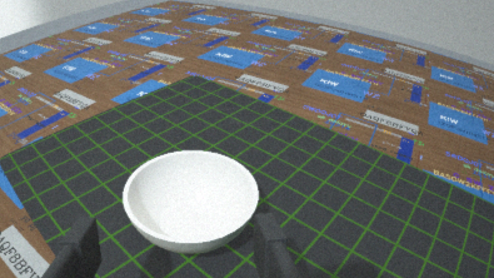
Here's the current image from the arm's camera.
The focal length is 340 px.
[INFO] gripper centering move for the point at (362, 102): right by 22 cm, then up by 5 cm
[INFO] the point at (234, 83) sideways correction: right by 6 cm
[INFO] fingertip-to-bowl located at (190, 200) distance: 10 cm
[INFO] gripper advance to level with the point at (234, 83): 29 cm
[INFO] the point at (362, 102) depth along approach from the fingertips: 24 cm
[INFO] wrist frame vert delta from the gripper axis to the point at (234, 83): up by 7 cm
